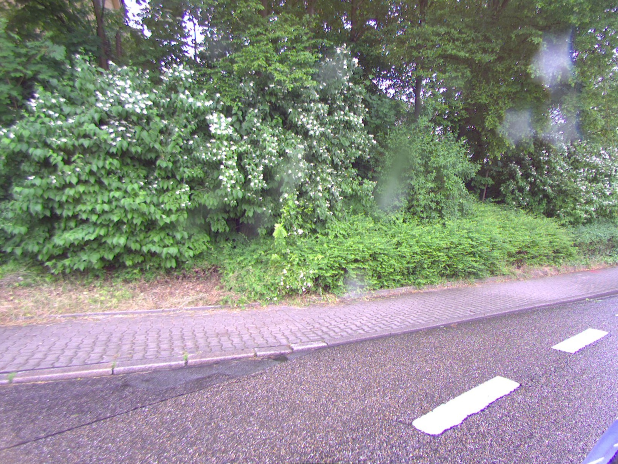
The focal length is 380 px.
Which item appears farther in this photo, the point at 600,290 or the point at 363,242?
the point at 600,290

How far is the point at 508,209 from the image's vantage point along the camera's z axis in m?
11.8

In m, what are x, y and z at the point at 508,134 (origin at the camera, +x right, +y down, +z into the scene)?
(5.53, -2.59, 10.41)

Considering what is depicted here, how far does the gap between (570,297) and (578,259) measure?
5.28 meters

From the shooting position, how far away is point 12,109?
6.42m

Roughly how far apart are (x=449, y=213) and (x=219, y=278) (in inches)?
218

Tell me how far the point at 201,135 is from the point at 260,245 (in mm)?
2172

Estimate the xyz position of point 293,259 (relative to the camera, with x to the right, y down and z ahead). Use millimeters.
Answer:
(-261, 468, 6741)

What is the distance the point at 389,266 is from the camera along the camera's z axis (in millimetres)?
7663

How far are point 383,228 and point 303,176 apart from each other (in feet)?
7.85

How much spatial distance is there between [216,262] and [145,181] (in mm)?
1836

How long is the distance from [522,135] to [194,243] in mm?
11136

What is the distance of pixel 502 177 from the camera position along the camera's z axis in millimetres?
13763

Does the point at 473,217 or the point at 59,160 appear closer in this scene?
the point at 59,160

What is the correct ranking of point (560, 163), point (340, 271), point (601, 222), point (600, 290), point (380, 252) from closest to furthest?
1. point (340, 271)
2. point (380, 252)
3. point (600, 290)
4. point (560, 163)
5. point (601, 222)

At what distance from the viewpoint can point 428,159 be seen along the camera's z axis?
9807 mm

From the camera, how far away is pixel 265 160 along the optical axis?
656 cm

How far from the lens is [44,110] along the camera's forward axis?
5.81 metres

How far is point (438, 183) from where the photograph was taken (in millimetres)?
9438

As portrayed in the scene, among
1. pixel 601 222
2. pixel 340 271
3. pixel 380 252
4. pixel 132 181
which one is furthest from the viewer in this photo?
pixel 601 222

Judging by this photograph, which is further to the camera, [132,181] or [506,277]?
[506,277]

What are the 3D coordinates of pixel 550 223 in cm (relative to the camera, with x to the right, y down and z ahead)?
(723, -24, 1122)

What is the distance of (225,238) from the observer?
8.17 m
